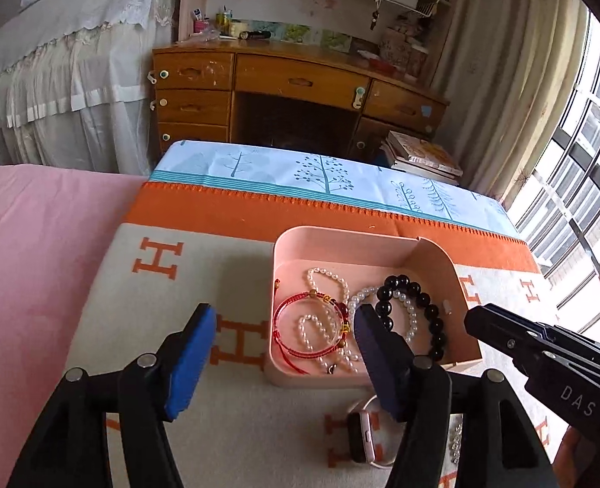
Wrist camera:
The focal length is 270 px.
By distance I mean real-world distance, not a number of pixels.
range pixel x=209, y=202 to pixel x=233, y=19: 1333 mm
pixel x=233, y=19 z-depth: 983 mm
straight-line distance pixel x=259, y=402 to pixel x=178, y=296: 113 mm
